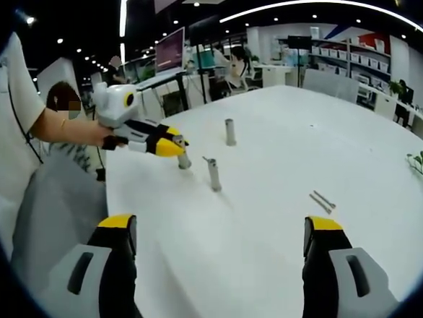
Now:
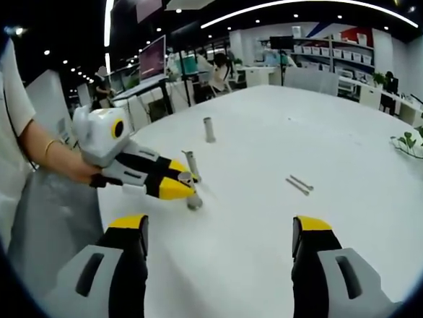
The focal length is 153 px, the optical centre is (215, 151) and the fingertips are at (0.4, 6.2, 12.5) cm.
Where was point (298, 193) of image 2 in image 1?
[321, 210]
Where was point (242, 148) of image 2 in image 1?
[264, 155]
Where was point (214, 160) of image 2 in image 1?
[234, 164]
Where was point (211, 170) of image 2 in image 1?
[230, 175]
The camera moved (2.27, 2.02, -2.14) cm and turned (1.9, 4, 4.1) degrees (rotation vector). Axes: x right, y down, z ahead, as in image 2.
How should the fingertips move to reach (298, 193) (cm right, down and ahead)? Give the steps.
In image 1: (321, 210)
Lens distortion: too large to triangulate
Depth: about 22.0 cm
Right of the camera: about 13.8 cm
Down from the camera: about 7.0 cm
From the fingertips = (right, down, depth) - fingertips = (13.8, 7.0, 22.0) - (0.4, 6.2, 12.5) = (13.4, 0.8, 9.5) cm
Between the fingers? no
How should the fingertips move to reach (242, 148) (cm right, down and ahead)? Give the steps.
In image 1: (264, 155)
Lens distortion: too large to triangulate
Depth: about 35.9 cm
Right of the camera: about 6.5 cm
Down from the camera: about -0.6 cm
From the fingertips = (right, down, depth) - fingertips = (6.5, -0.6, 35.9) - (0.4, 6.2, 12.5) = (6.1, -6.8, 23.4) cm
Between the fingers? no
